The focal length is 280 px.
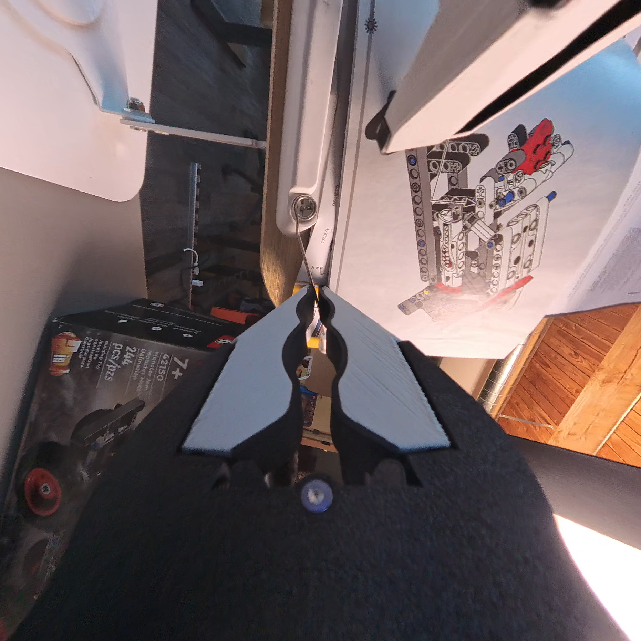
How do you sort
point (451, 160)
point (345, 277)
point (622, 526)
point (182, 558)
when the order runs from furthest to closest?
point (622, 526) → point (345, 277) → point (451, 160) → point (182, 558)

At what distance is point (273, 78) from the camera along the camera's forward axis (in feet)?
0.347

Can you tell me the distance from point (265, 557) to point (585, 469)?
308 mm

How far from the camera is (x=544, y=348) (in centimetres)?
348.2

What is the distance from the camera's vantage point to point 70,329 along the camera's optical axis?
182 millimetres

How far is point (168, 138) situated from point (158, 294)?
26.79 inches

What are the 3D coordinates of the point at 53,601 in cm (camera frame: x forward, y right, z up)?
(4.3, -4.1, -4.3)

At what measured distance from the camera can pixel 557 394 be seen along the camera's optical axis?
3.151 metres

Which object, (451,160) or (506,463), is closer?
(506,463)

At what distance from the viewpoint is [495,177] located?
4.54 inches

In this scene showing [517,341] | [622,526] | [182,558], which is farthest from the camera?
[622,526]

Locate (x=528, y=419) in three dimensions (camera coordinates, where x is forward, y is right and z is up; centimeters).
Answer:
(346.5, 257.9, -122.4)

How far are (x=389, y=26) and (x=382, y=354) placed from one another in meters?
0.109

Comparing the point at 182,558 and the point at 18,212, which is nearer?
the point at 182,558

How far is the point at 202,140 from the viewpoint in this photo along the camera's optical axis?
1402 mm

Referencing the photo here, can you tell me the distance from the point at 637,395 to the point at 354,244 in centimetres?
347.3

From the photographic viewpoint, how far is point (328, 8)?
0.090 metres

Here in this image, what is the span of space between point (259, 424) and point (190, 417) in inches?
0.70

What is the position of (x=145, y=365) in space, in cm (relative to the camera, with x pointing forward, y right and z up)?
(17.9, -11.3, -2.9)

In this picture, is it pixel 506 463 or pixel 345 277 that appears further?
pixel 345 277

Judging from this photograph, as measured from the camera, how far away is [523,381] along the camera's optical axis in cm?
370.4

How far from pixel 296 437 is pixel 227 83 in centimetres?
204.3

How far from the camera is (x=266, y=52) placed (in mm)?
1905
